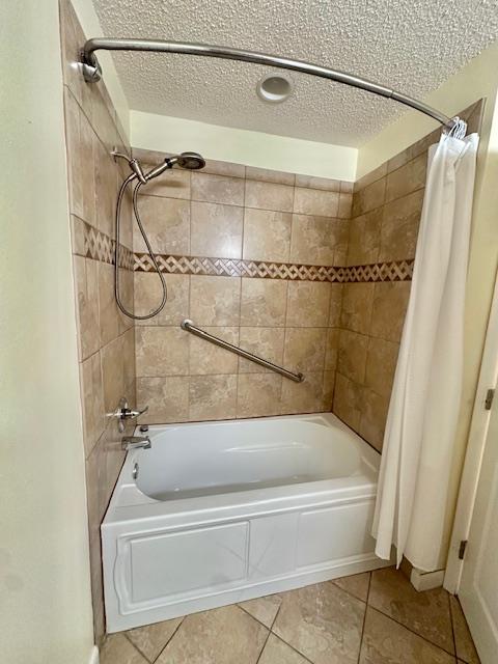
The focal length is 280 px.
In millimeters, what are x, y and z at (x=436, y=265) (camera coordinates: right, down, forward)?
(711, -254, 1080)

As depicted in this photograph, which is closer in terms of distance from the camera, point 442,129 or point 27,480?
point 27,480

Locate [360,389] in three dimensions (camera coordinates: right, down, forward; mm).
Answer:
(699, 361, 1783)

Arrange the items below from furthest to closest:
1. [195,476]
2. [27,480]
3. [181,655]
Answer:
[195,476] → [181,655] → [27,480]

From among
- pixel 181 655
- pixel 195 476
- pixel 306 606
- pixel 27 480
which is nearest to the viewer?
pixel 27 480

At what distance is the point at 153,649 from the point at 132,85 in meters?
2.39

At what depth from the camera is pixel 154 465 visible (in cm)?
169

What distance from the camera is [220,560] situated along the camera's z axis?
1.19 metres

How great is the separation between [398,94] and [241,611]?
6.76ft

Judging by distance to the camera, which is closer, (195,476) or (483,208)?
(483,208)

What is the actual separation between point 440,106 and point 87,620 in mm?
2445

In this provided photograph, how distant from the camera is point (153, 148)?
1.60 m

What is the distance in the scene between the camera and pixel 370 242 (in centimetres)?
171

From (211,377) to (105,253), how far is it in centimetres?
102

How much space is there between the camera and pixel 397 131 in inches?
60.1

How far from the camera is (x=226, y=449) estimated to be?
191cm

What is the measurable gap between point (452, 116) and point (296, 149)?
0.83 m

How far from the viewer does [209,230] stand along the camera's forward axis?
1729mm

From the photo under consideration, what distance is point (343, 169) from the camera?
6.13ft

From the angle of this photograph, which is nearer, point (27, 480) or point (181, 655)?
point (27, 480)

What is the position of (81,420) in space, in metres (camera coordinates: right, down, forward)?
(-0.51, 0.27, 0.87)

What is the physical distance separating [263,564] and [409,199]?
184 centimetres

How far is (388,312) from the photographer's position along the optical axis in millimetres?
1547
